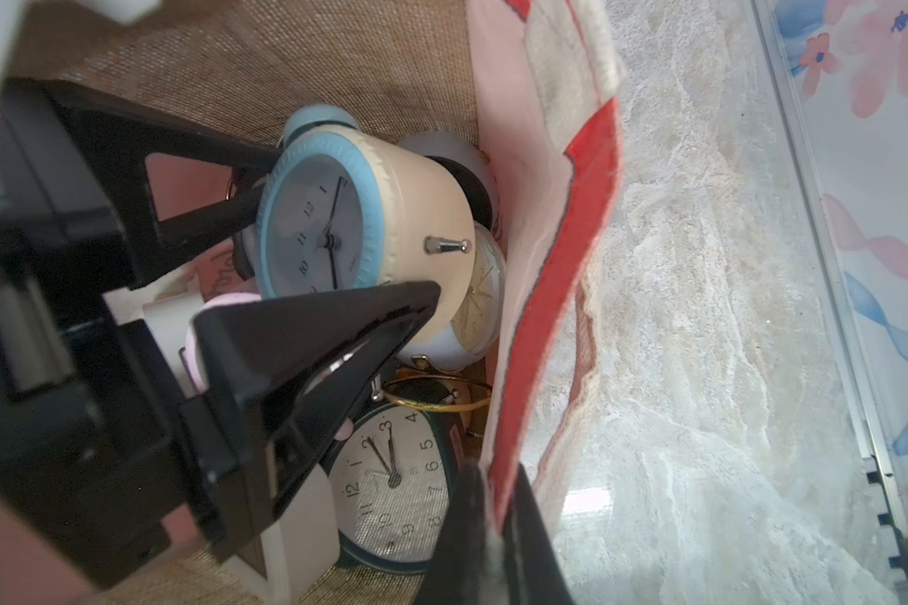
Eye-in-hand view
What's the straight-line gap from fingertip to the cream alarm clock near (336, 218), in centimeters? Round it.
12 centimeters.
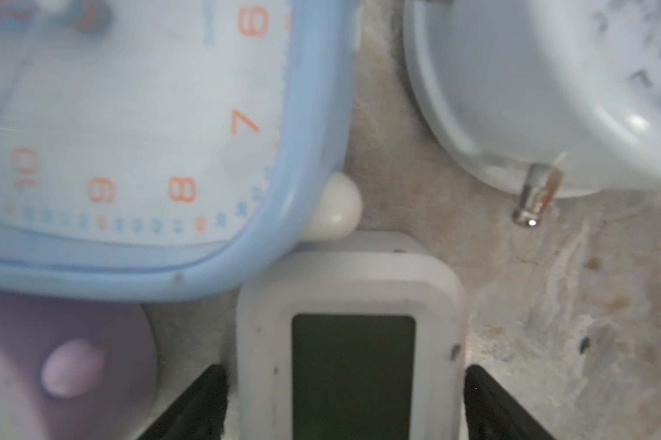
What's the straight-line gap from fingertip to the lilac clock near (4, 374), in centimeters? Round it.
8 centimeters.
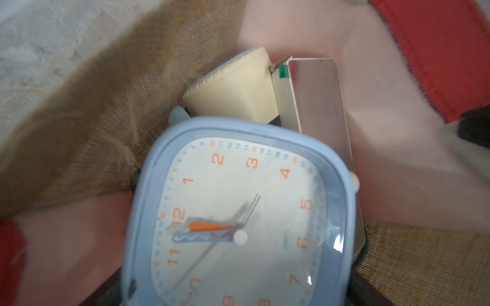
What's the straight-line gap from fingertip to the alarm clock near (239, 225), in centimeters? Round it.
3 centimeters.
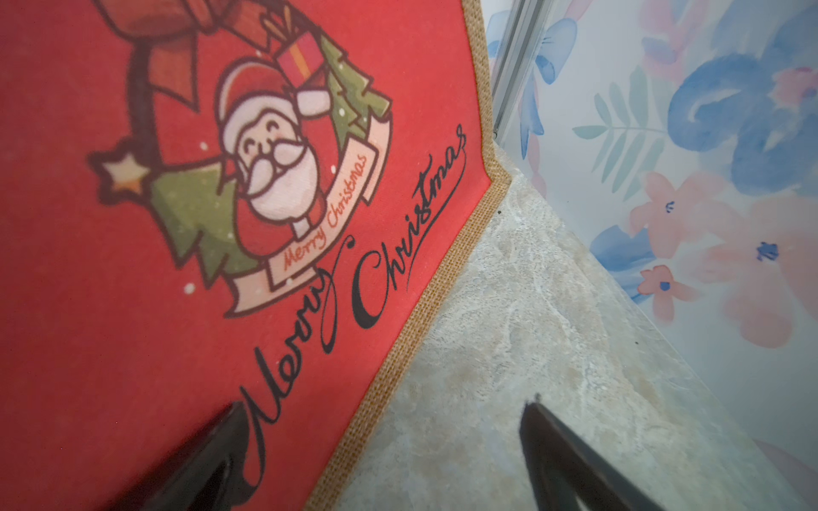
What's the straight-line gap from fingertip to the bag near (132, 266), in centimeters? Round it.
8 centimeters.
